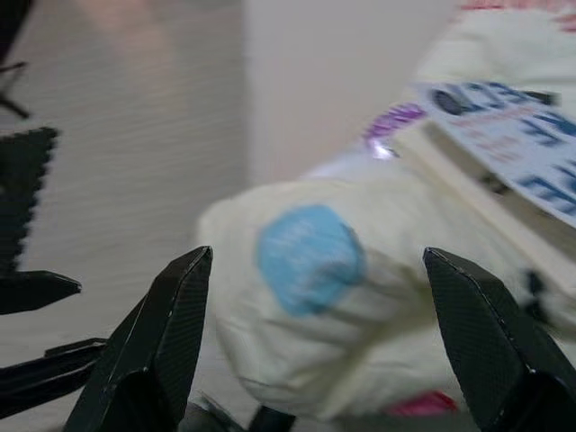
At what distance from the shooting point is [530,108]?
0.306 m

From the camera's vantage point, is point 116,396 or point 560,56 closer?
point 116,396

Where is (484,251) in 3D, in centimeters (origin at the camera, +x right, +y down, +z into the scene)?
(12.1, 2.6, 22.5)

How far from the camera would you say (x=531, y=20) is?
1.290ft

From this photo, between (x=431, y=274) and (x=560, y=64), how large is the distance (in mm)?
363

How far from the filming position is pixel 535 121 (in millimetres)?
286

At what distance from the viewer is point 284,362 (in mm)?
214

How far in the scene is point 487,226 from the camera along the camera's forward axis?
0.234 metres

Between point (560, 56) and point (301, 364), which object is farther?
point (560, 56)

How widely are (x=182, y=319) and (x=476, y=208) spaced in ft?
0.716

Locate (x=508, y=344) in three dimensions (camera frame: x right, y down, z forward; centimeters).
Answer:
(4.3, 2.6, 7.1)

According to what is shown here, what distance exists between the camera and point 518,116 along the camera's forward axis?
291 millimetres

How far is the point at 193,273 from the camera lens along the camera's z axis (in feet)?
0.312

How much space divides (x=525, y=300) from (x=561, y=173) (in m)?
0.087

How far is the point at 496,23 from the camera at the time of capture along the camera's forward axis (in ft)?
1.367

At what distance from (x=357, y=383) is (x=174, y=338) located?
0.181 metres

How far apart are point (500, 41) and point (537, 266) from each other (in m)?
0.295

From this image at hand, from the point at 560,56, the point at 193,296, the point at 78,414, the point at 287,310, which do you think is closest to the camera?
the point at 78,414

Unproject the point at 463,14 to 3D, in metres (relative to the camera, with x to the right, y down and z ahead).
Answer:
(0.223, -0.247, 0.464)

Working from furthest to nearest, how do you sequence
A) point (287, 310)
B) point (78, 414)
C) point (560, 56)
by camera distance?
point (560, 56) > point (287, 310) > point (78, 414)

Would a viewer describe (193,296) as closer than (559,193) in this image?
Yes

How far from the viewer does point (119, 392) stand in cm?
6.3

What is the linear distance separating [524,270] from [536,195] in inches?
1.81
